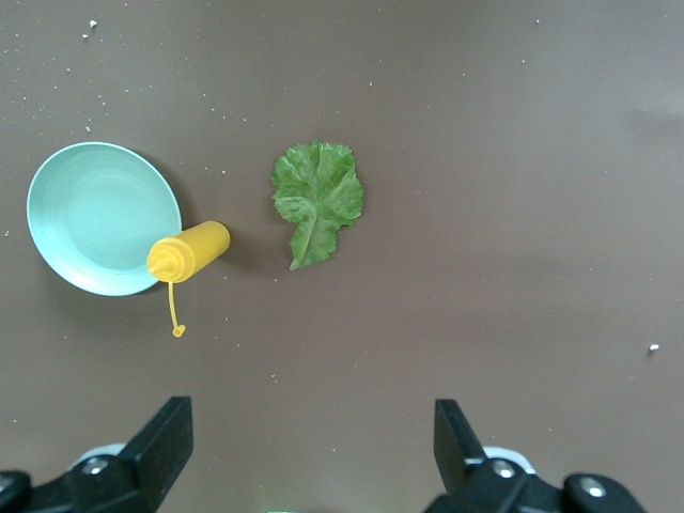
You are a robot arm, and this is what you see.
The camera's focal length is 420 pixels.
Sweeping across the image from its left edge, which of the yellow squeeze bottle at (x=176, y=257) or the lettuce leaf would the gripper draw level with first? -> the yellow squeeze bottle
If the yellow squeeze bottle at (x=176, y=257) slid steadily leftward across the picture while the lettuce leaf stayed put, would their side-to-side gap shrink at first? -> no
